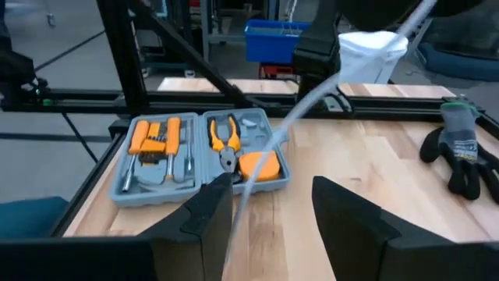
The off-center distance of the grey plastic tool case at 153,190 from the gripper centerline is 6in to the left.
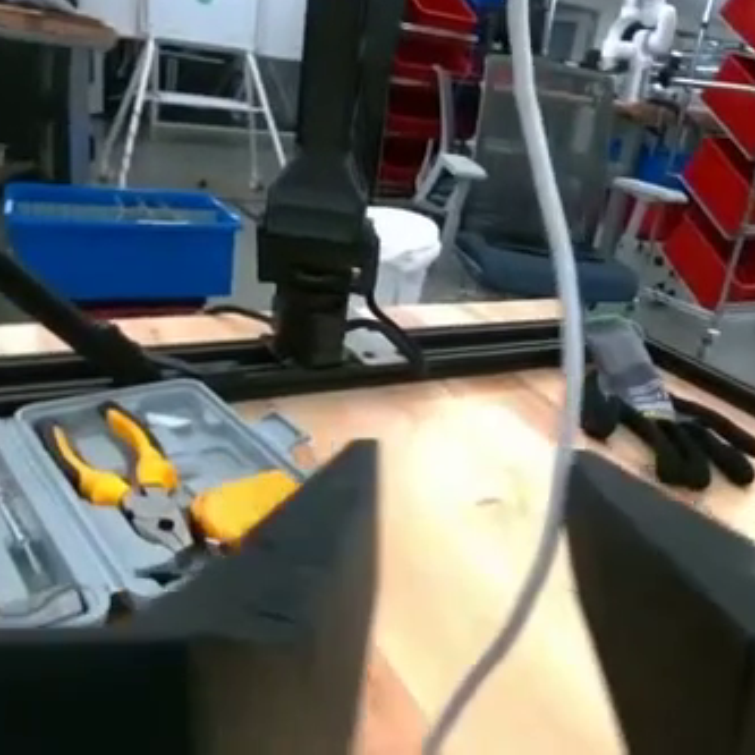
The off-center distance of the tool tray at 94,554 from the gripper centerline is 6in to the left.
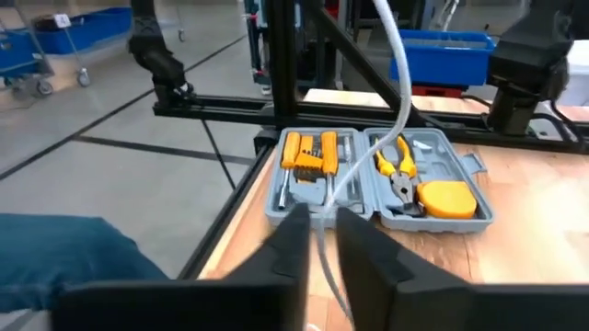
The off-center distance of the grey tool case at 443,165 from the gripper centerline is 7in to the right.
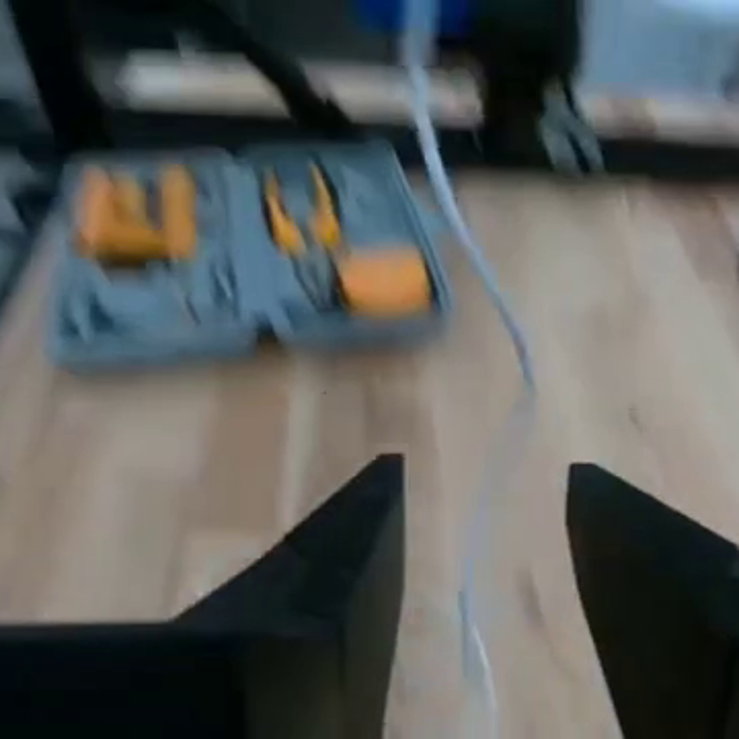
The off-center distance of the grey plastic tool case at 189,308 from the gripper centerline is 6in to the left.
